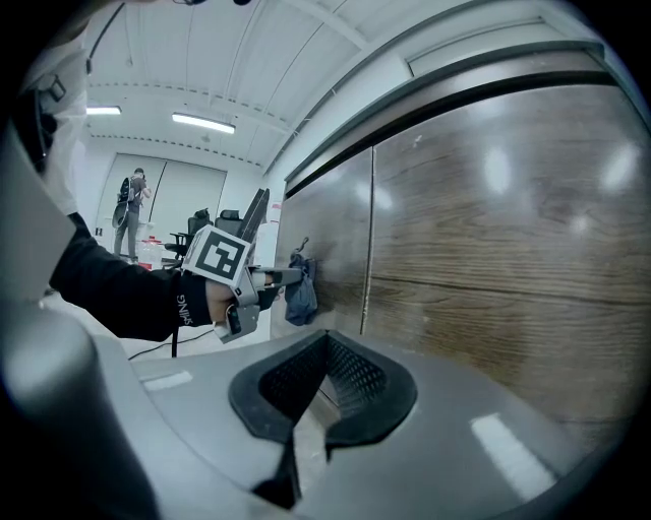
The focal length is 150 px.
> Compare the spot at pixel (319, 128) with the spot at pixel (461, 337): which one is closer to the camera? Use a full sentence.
For the spot at pixel (319, 128) versus the spot at pixel (461, 337), closer to the camera is the spot at pixel (461, 337).
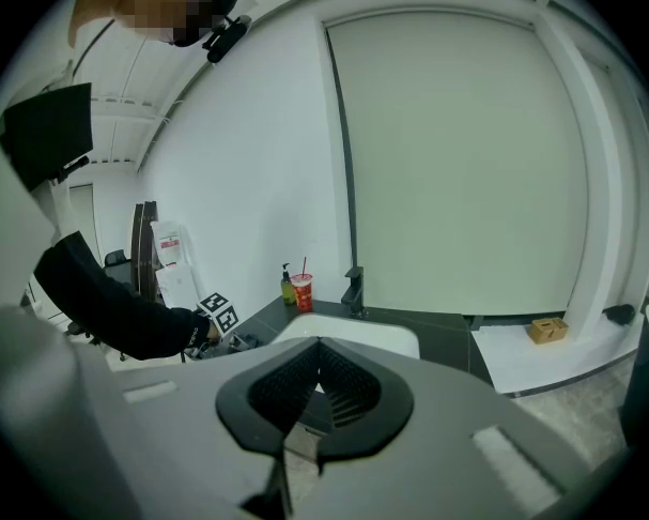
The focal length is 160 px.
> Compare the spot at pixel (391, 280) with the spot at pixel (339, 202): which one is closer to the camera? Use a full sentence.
For the spot at pixel (391, 280) versus the spot at pixel (339, 202), closer to the camera is the spot at pixel (339, 202).
